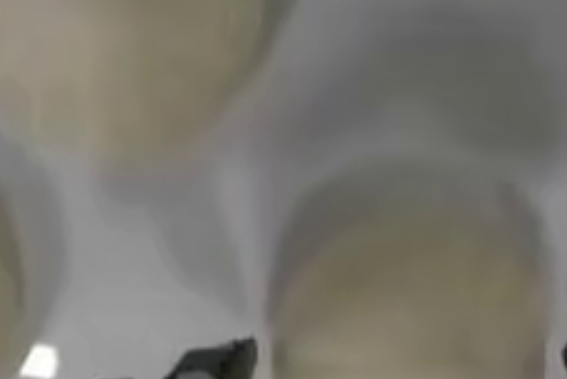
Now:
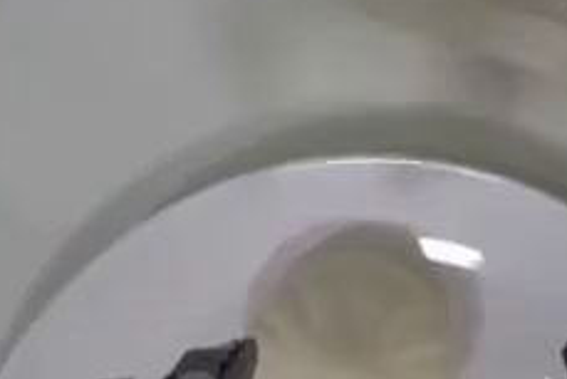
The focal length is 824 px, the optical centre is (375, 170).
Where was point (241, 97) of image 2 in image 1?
out of view
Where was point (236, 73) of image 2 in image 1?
out of view
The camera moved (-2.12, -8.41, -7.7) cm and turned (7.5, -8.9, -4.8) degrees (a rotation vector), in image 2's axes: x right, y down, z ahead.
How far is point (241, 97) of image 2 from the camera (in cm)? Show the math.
In image 1: out of view, so can't triangulate
Depth ≈ 33.7 cm
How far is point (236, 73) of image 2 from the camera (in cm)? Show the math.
In image 1: out of view, so can't triangulate
Depth ≈ 33.8 cm
